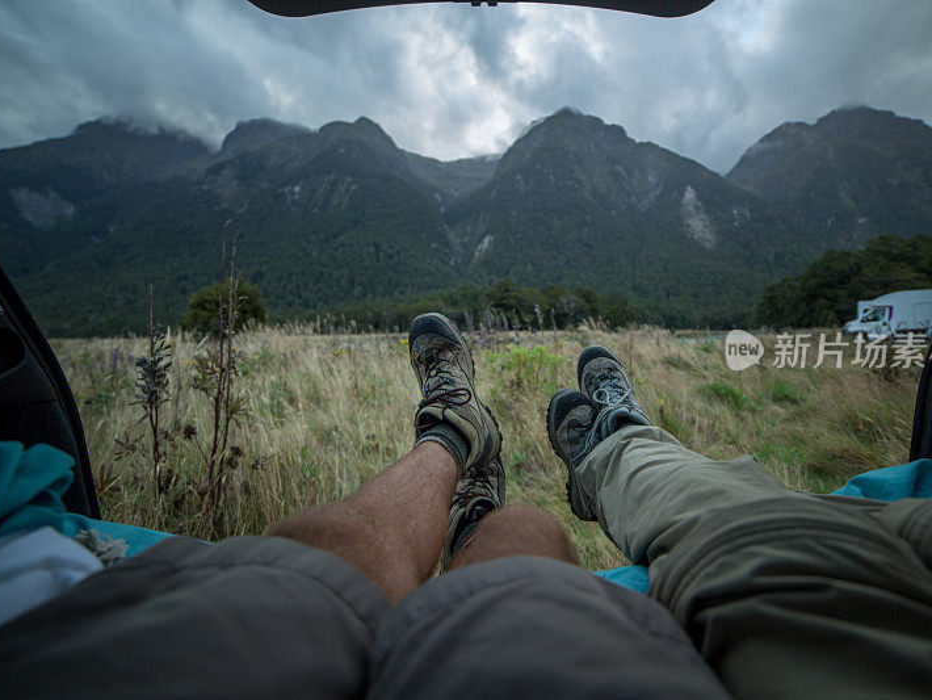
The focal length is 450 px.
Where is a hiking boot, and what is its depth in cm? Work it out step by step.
Location: (450, 394)
Endpoints: (423, 314), (475, 468)
Size in pixels = √((475 − 423)² + (468 − 314)²) = 163 px
Real size ≈ 27.0 cm
Distance from the camera = focal length × real size / size in pixels = 450 × 27.0 / 163 = 74.5 cm
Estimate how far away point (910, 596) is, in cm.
30.0
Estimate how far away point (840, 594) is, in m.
0.299
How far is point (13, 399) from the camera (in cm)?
44.6
